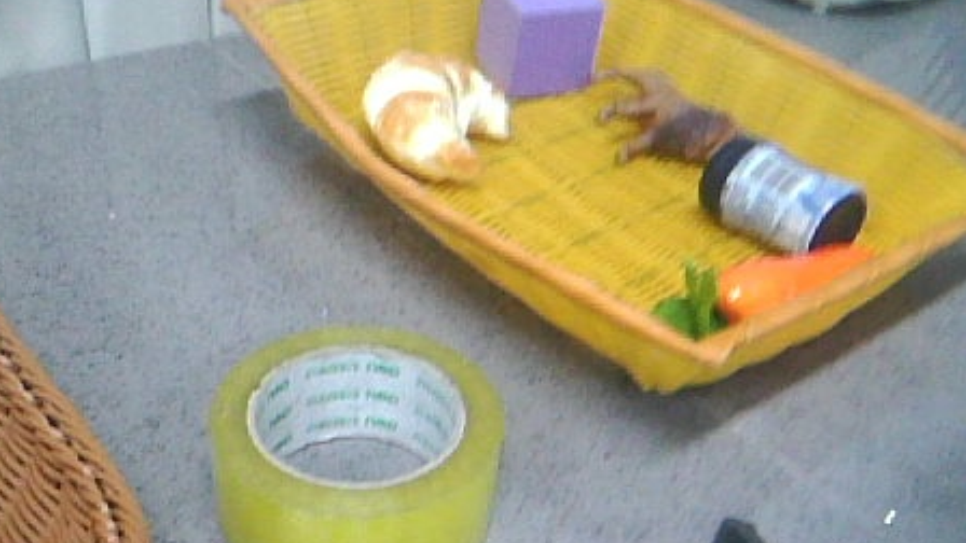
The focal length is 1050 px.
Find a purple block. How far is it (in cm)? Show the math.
Location: (542, 20)
Endpoints: (479, 31), (600, 31)
Span in the image = 600 - 479 = 121 px
Actual span ≈ 7.9 cm
Distance = focal length * actual span / span in the image = 1050 * 7.9 / 121 = 68.6 cm
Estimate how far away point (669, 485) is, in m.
0.447
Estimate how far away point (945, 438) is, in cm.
48.3
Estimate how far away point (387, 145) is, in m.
0.590
